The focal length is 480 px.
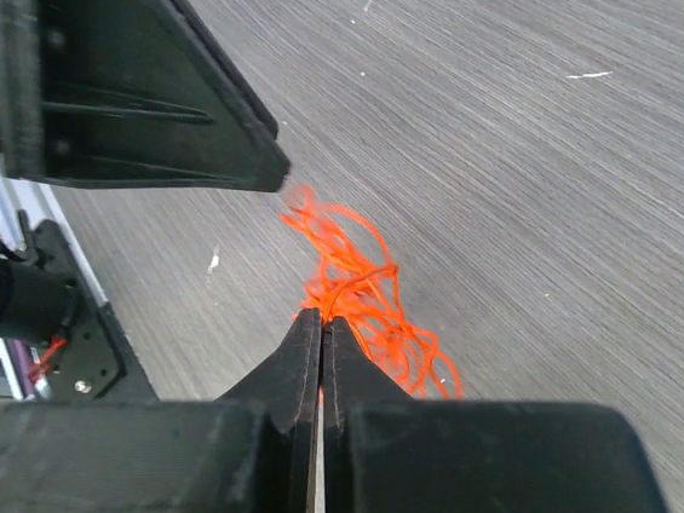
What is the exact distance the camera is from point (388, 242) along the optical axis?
0.32 meters

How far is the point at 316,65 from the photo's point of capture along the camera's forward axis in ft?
1.29

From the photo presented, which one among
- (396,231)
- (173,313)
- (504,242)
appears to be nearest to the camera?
(504,242)

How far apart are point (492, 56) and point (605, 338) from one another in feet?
0.67

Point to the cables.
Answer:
(360, 294)

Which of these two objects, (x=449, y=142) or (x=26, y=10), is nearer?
(x=26, y=10)

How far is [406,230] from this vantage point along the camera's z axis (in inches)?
12.54

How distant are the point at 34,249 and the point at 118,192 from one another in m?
0.10

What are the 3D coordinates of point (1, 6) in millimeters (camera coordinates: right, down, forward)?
(-78, -58, 108)

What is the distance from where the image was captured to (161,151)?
0.501ft

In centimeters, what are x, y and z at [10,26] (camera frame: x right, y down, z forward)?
(-7.8, -5.4, 10.9)

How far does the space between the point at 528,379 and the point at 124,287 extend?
0.33 metres

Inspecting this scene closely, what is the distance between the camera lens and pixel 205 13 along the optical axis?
18.45 inches

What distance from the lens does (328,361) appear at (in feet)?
0.34

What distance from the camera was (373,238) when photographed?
12.81 inches

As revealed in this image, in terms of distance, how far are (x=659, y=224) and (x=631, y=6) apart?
5.84 inches

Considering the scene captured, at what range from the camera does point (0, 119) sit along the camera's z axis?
119 millimetres

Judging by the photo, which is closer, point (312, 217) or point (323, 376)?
point (323, 376)
